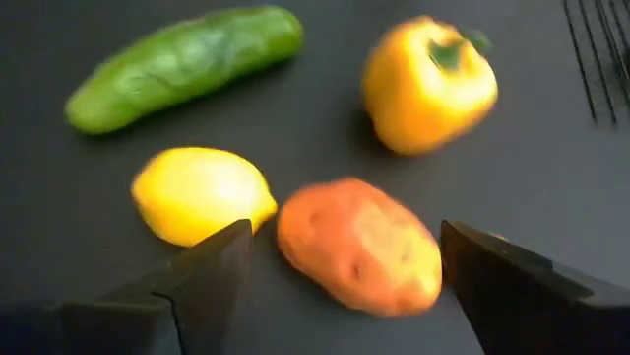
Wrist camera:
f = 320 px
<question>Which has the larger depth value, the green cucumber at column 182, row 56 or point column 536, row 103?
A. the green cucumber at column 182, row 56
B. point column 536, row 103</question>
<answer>B</answer>
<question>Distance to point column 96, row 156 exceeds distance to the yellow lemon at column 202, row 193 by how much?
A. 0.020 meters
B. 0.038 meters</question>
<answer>B</answer>
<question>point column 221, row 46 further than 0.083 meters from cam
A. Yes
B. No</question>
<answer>A</answer>
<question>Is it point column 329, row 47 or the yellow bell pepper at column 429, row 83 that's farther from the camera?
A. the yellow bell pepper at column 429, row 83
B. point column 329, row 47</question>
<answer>B</answer>
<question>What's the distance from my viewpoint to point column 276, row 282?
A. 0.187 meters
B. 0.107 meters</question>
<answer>A</answer>
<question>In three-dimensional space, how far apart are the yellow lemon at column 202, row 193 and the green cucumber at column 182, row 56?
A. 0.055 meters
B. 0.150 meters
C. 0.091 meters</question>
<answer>C</answer>
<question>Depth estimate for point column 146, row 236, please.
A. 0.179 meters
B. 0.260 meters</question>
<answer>A</answer>
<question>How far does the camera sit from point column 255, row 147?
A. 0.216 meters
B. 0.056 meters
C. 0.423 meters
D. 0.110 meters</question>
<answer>A</answer>
